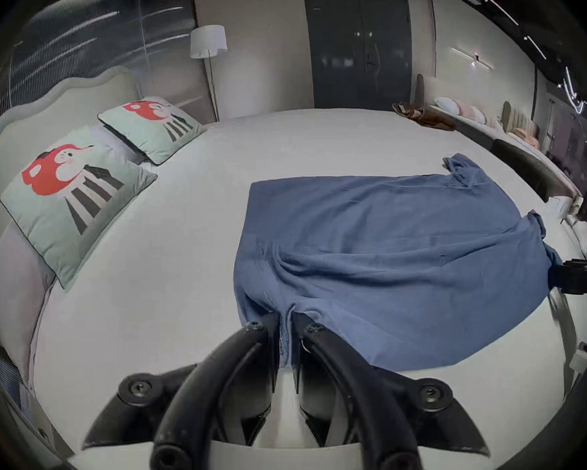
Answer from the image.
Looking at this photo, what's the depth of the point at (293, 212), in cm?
28.2 centimeters.
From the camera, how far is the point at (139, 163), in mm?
622 millimeters.
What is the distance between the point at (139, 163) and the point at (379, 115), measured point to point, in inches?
46.7 inches.
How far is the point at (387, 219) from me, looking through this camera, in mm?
255 millimeters.
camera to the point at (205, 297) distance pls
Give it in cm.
19.9 centimeters.
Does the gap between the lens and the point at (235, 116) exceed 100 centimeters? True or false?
True.
